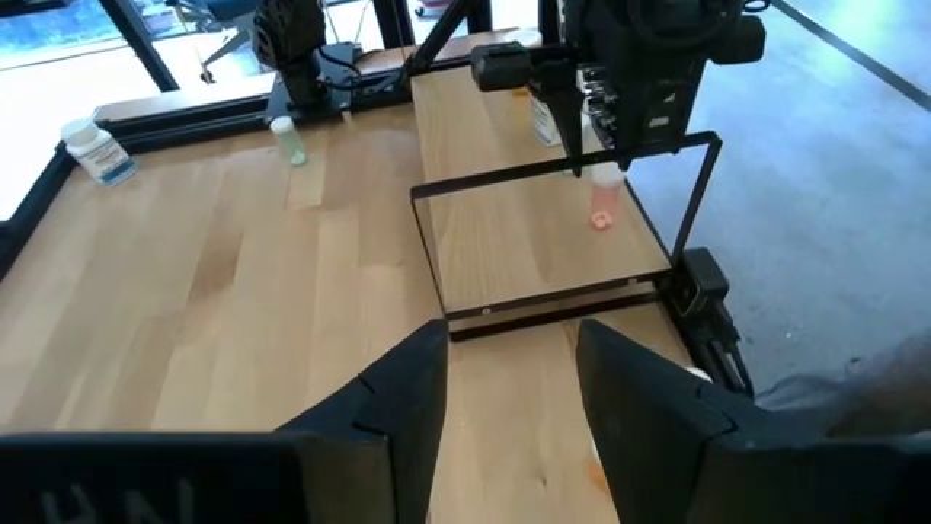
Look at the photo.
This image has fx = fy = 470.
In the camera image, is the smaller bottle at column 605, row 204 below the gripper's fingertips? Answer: no
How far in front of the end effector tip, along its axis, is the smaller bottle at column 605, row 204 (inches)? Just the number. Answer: 12.6
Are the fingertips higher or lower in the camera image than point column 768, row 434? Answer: higher
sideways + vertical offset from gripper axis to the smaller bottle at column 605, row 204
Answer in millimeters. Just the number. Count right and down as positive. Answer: (111, 36)
